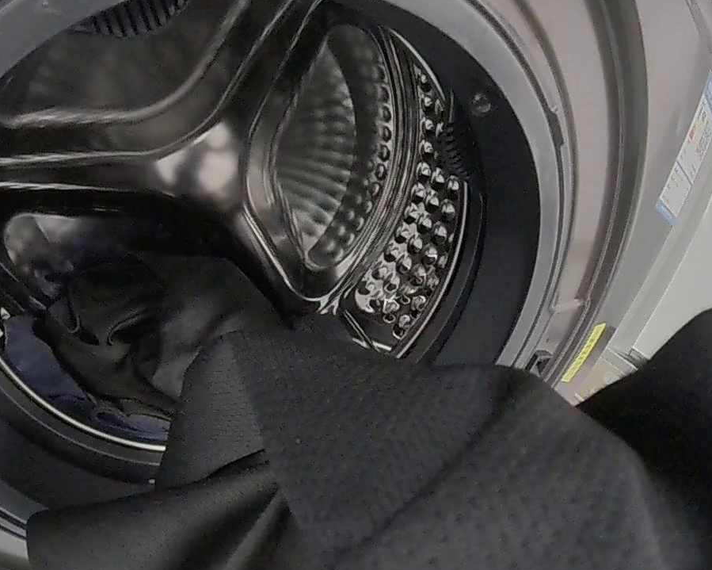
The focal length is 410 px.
Pick the farther one: the surface at [672, 25] or the drum at pixel [340, 141]. Tell me briefly.
The drum at pixel [340, 141] sits farther back.

what depth is the surface at [137, 326] at
In meters, please. Tell me briefly.
Close to 0.313 m.

Which has the larger depth value, the surface at [60, 192] or the surface at [464, 239]? Tell me briefly.
I'd go with the surface at [60, 192].

What distance separates the surface at [247, 106] from the camera, in meters? Tell me briefly.
Depth: 0.361 m.

Tell me how far into the scene the surface at [606, 222] sits, measured from the camera. In meters, please. Tell me briefly.
0.236 m.

What depth does the camera see the surface at [654, 55] at, in meters? Tell me briefly.
About 0.171 m.

